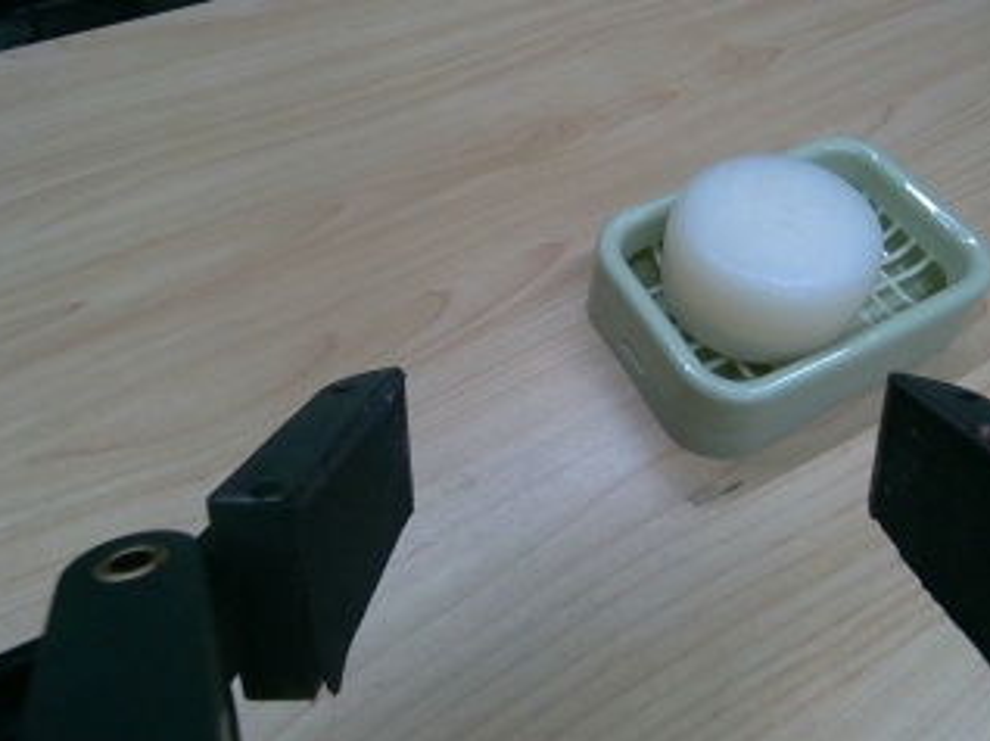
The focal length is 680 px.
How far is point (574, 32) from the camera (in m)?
0.34
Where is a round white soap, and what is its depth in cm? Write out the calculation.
Location: (773, 253)
Edge pixels: (668, 226), (869, 293)
Size in pixels = √((869 − 668)² + (293 − 226)²) = 212 px
True size ≈ 6.2 cm
Distance from the camera = focal length × true size ÷ size in pixels = 680 × 6.2 ÷ 212 = 19.9 cm
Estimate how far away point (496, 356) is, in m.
0.24
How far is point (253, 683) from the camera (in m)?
0.07
